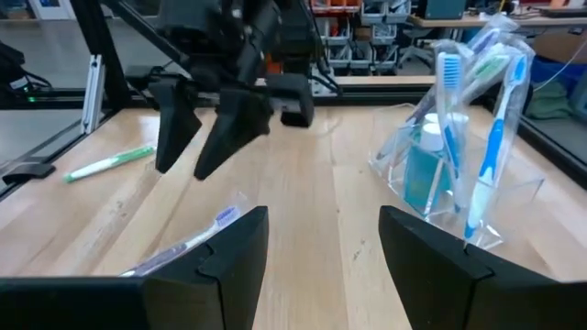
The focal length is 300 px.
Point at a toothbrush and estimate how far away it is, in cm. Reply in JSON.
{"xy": [516, 71], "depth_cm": 23.7}
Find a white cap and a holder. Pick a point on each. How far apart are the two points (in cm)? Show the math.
White cap: pixel (431, 137), depth: about 29.6 cm
Holder: pixel (423, 189), depth: about 32.1 cm
Difference across the image: about 5.4 cm
Depth difference = 32.1 - 29.6 = 2.5 cm
Total distance = sqrt(difference across the image^2 + depth difference^2) = sqrt(5.4^2 + 2.5^2) = 6.0 cm
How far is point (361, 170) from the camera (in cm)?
40.7
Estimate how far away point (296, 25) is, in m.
0.500
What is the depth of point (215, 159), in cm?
24.7
